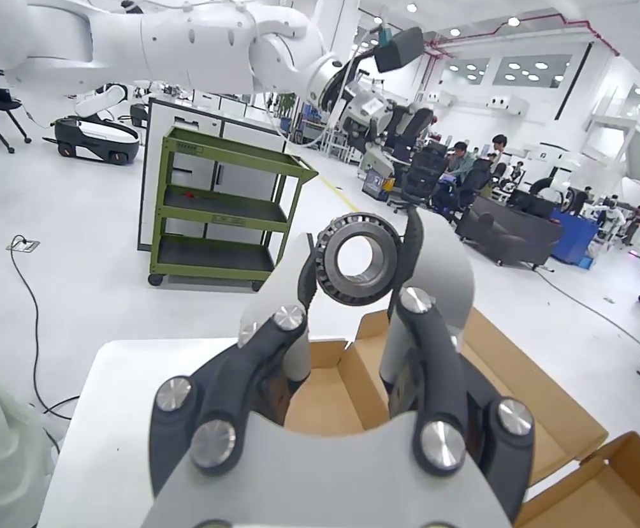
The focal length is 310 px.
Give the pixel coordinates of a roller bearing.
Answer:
[357,261]

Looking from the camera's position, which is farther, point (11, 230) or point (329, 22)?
point (329, 22)

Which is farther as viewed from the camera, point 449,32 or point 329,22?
point 449,32

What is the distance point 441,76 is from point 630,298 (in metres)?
5.218

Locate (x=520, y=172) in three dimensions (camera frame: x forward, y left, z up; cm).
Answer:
(307.6, -219.6, 100.2)

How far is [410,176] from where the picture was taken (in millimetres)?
3645

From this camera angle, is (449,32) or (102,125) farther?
(449,32)

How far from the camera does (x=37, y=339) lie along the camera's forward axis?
3.830 feet

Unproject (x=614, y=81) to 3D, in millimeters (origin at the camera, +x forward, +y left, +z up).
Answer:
(3756, -4431, 2714)

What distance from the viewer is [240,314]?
1.569 meters

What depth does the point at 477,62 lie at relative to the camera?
209.92 inches

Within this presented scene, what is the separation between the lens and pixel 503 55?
4957 mm

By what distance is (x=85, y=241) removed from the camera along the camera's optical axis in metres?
1.743

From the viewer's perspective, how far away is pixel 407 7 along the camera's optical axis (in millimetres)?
5045

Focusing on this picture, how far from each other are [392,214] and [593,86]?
3.942 meters

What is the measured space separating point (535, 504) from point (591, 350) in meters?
2.331

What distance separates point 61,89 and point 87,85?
3.0 centimetres

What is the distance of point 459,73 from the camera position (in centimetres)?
560.3
